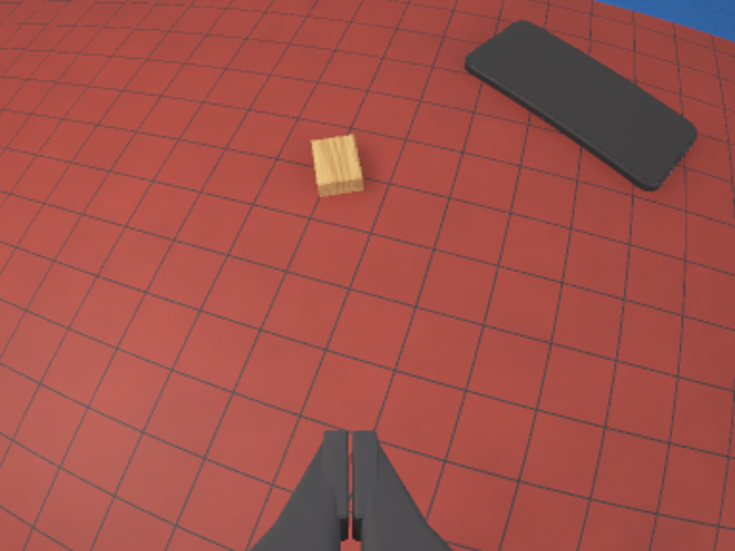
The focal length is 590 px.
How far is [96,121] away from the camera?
359 millimetres

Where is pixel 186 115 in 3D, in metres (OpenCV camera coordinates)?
(-0.116, -0.103, 0.355)

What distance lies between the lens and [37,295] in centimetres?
29.5

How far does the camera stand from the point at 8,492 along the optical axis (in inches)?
9.45

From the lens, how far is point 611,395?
0.256m

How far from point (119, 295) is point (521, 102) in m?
0.260

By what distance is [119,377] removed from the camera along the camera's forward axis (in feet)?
0.885

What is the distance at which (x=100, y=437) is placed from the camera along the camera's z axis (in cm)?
25.5

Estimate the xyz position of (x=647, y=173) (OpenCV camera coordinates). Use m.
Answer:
(0.162, -0.058, 0.307)

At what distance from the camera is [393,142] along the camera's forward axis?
0.334 metres

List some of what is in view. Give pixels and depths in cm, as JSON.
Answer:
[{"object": "phone", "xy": [584, 102], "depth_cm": 33.5}, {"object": "block", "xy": [337, 165], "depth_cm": 31.1}]

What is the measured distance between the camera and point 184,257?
0.302 m
